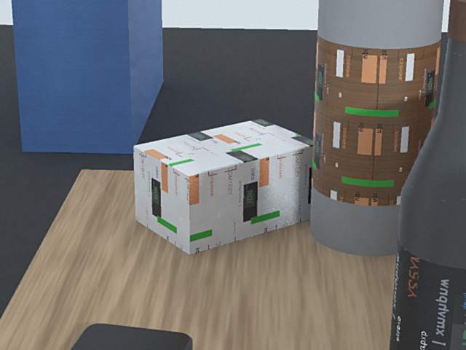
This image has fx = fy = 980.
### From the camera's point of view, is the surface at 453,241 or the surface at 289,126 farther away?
surface at 289,126

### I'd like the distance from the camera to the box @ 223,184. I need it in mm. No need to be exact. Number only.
713

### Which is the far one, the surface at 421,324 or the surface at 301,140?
surface at 301,140

